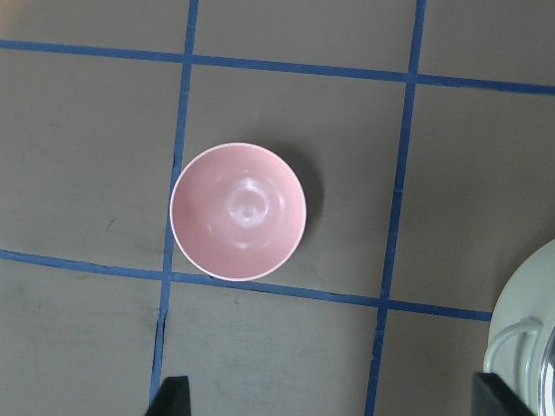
the spot at column 127, row 183 depth: 0.52 metres.
point-to-point distance the spot at column 450, row 168–the spot at column 421, row 35: 0.14 metres.
depth reading for the spot at column 421, row 35: 0.47 metres.
